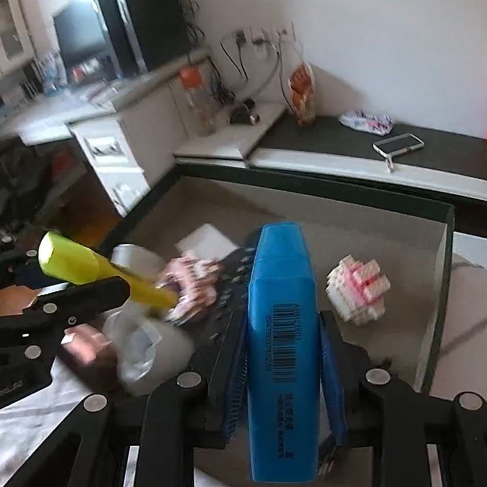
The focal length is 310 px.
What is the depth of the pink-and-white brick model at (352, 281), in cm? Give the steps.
Actual size ≈ 4.5 cm
Edges: (339, 261), (377, 319)
Apparent size = √((377 − 339)² + (319 − 261)²) = 69 px
Distance from the camera = focal length × actual size / apparent size = 310 × 4.5 / 69 = 20.2 cm
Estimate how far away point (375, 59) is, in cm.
89.7
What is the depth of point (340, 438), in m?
0.065
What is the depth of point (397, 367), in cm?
18.8
